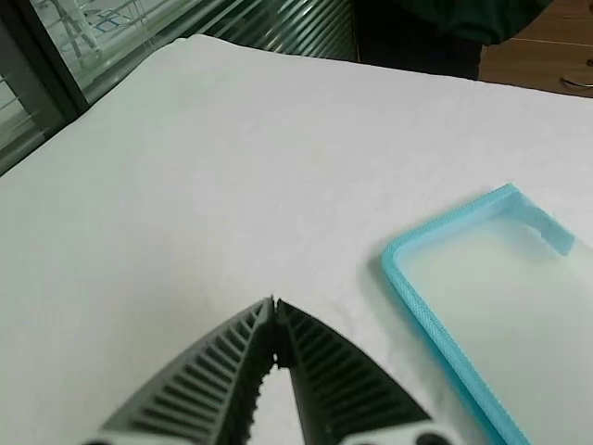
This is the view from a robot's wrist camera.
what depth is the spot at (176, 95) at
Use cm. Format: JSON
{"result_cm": 47.6}
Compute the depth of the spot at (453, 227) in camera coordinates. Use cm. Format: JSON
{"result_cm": 31.5}
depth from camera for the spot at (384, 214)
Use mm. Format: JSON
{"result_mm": 336}
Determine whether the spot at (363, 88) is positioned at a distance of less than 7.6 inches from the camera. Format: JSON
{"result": false}
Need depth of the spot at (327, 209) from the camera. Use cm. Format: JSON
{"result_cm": 34.4}
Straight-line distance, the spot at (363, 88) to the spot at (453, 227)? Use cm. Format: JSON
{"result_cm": 20.5}
